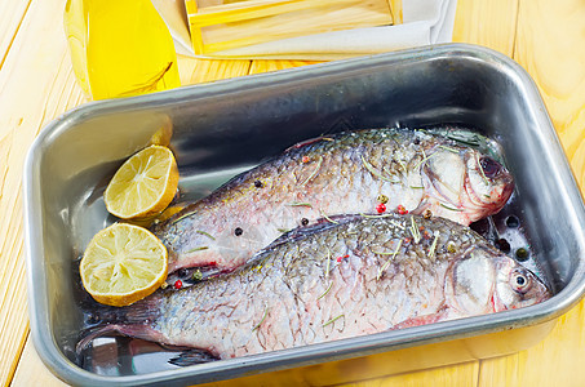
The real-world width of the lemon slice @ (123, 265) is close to 55 millimetres.
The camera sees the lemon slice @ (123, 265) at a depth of 629 millimetres.
